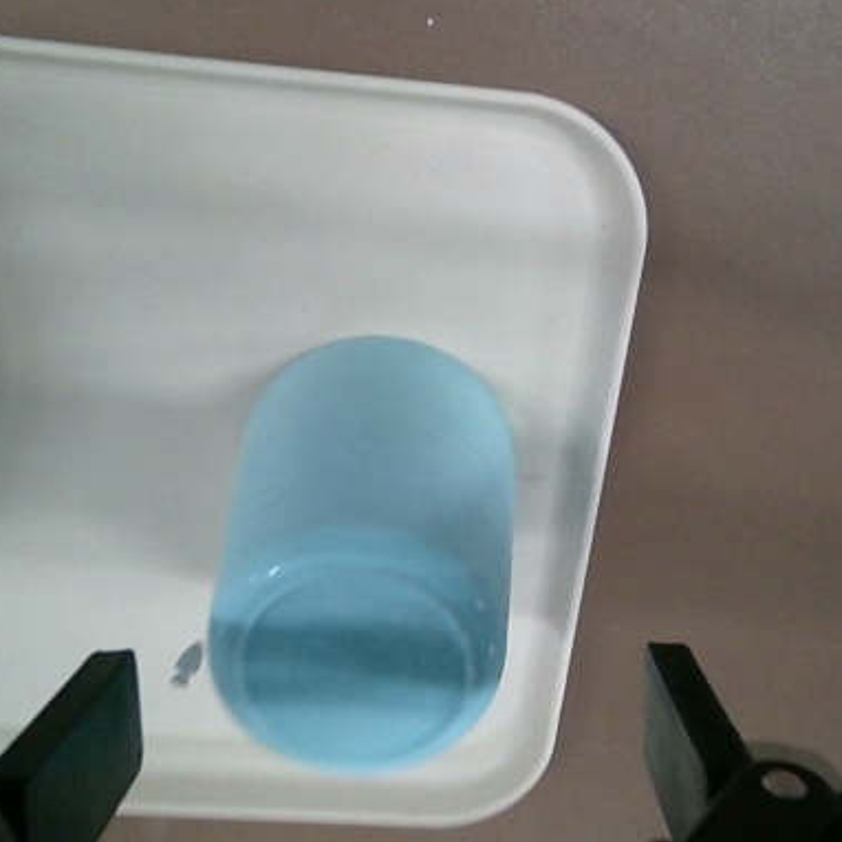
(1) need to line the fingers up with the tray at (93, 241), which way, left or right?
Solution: left
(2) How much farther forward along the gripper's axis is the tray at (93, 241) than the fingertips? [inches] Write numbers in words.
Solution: two inches
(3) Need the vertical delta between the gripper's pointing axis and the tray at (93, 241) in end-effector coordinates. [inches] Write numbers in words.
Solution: up: three inches
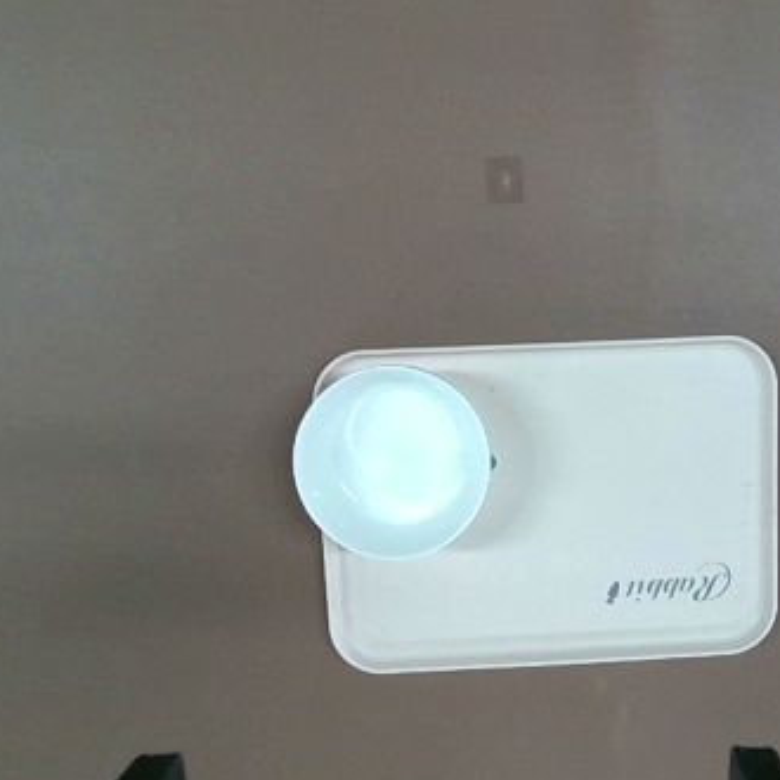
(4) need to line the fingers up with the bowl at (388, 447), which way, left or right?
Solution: left
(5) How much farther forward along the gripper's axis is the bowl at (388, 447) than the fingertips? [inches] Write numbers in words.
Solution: seventeen inches
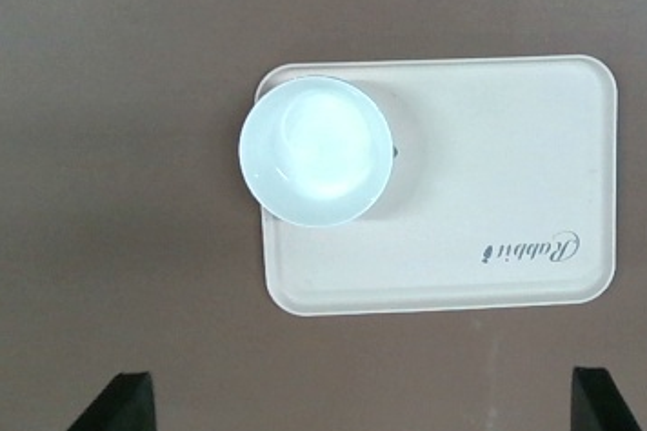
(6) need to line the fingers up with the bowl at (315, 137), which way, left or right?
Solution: left
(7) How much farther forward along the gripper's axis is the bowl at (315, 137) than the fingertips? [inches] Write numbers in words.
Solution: seventeen inches
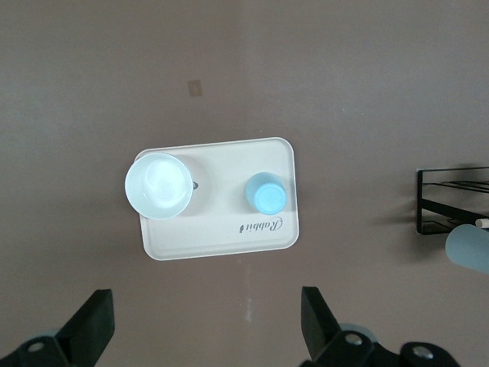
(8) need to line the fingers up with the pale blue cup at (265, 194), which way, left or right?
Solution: right
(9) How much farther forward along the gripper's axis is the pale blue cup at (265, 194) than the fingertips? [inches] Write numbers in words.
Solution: fifteen inches
